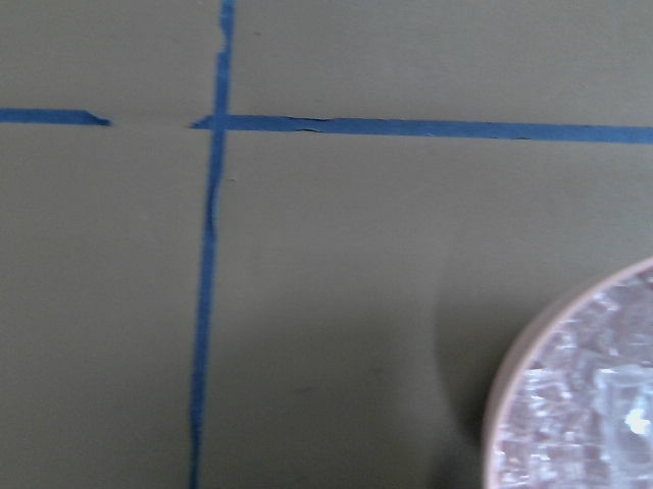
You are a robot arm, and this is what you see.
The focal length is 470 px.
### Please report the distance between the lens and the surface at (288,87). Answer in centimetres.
30.5

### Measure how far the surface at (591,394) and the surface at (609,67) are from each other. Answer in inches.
7.7

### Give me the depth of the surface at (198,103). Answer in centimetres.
31.0

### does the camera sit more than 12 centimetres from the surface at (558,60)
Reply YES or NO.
YES

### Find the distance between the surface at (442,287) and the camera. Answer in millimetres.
297

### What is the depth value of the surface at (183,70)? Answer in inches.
12.2

